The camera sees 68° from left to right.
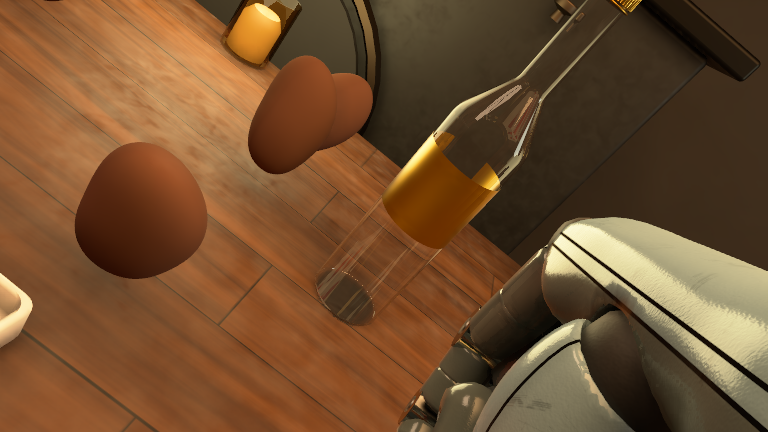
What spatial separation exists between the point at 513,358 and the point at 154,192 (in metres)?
0.273

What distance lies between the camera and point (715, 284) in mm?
88

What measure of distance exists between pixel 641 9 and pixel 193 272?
1.017 metres

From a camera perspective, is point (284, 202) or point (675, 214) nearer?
point (284, 202)

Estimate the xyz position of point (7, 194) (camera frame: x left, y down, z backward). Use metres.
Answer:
(0.342, -0.020, -0.520)

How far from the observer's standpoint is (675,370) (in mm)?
82

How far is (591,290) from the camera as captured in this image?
4.54 inches

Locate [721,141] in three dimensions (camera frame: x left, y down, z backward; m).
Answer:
(-1.104, -0.244, -1.870)

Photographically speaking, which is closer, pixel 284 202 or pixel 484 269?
pixel 284 202

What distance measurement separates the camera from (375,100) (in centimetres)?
131.4

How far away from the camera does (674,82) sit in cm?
117.9

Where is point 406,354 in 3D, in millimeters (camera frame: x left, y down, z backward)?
(-28, 173, -715)

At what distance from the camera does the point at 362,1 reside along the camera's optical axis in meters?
1.226

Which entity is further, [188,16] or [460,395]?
[188,16]

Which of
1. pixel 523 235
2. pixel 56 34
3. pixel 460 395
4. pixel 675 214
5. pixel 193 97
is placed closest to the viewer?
pixel 460 395

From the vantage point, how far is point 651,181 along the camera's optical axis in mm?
1970

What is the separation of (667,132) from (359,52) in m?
1.163

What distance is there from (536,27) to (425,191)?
0.765m

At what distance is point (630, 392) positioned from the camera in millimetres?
95

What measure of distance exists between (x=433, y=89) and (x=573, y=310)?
4.000 ft

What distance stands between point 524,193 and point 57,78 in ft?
3.225

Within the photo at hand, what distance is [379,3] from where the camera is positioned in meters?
1.257

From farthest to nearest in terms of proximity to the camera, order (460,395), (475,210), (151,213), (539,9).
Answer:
1. (539,9)
2. (475,210)
3. (151,213)
4. (460,395)
